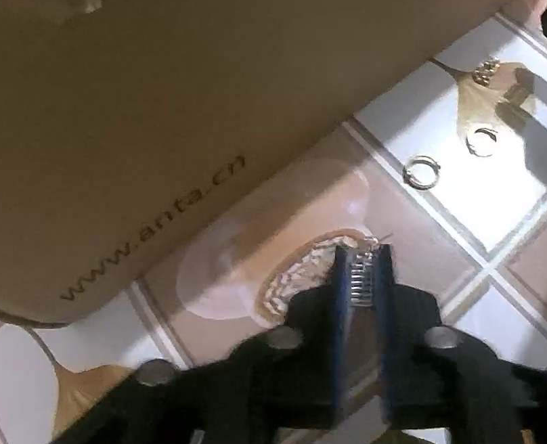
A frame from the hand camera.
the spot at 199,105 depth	94 mm
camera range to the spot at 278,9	83 mm
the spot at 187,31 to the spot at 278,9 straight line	23 mm
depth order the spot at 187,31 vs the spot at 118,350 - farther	the spot at 118,350
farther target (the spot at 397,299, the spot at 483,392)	the spot at 397,299
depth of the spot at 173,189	115 mm
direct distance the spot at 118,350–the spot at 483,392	117 mm
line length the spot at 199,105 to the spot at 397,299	64 mm
